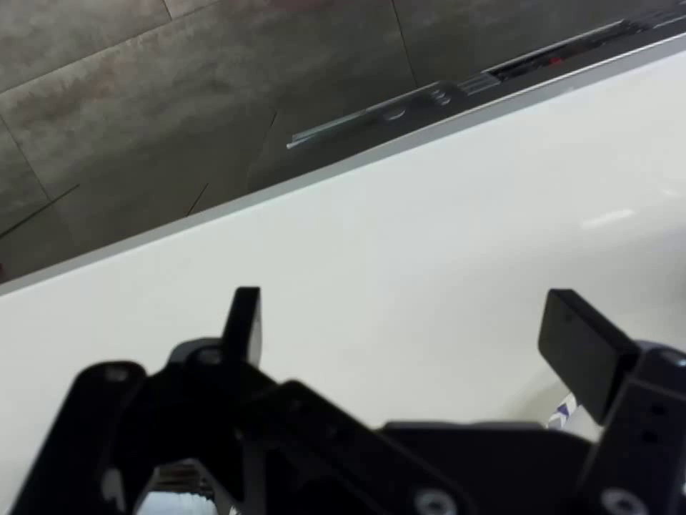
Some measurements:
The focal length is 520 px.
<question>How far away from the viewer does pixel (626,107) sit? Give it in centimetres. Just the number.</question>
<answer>38.3</answer>
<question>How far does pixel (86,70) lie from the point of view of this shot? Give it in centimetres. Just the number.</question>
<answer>110.3</answer>
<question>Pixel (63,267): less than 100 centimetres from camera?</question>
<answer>yes</answer>
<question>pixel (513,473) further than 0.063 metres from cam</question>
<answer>yes</answer>
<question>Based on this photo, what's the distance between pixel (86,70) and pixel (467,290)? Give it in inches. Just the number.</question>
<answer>40.8</answer>
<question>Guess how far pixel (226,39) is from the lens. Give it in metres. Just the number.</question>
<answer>1.108</answer>
